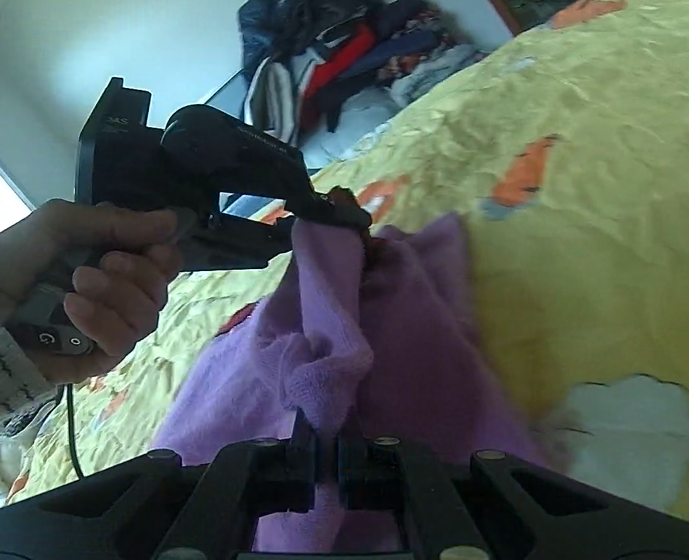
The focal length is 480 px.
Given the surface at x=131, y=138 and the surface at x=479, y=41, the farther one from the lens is the surface at x=479, y=41.
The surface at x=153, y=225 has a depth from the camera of 8.8 inches.
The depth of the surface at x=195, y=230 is 10.5 inches.
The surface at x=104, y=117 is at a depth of 9.1 inches.
